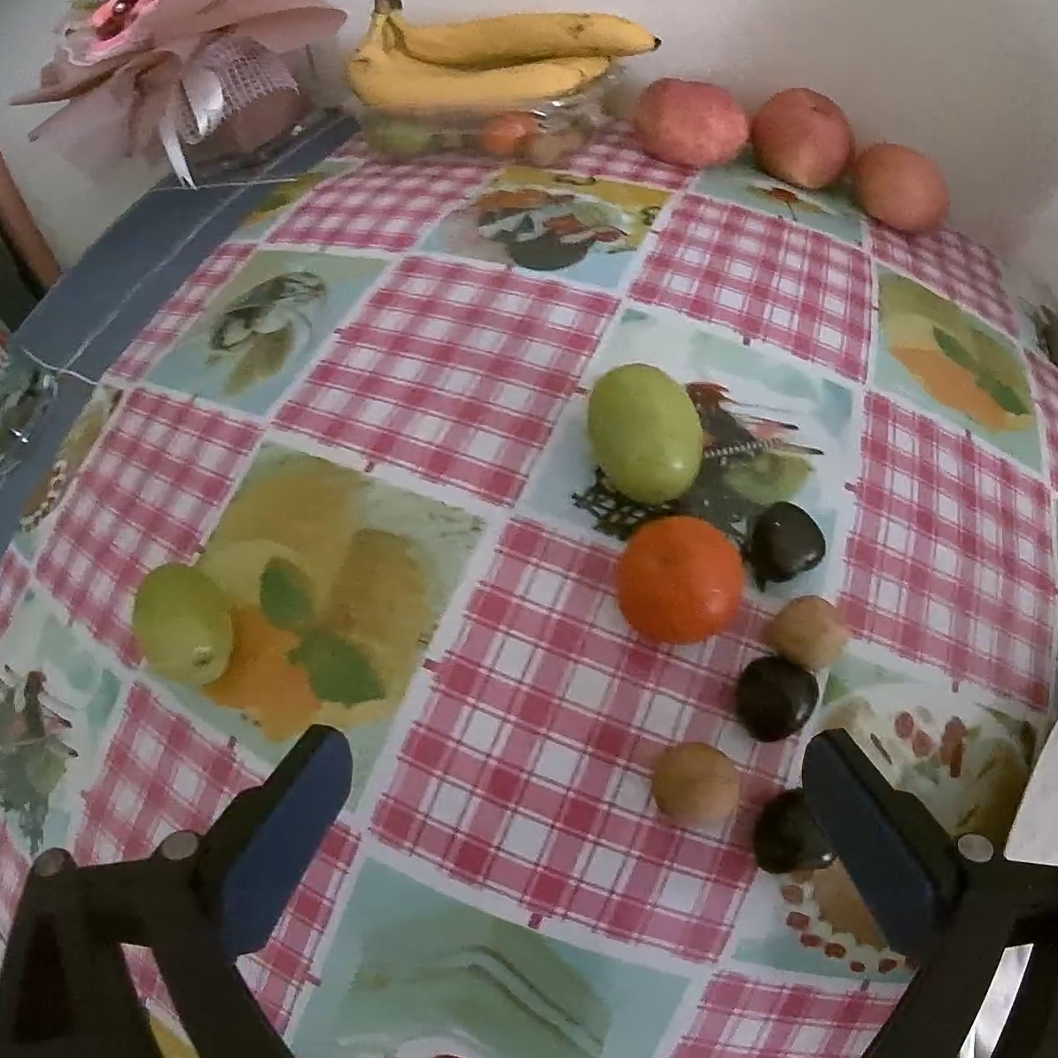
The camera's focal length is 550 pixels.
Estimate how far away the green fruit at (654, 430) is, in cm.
18.0
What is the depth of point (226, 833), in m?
0.064
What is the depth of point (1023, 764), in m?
0.155
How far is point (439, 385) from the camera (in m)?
0.215
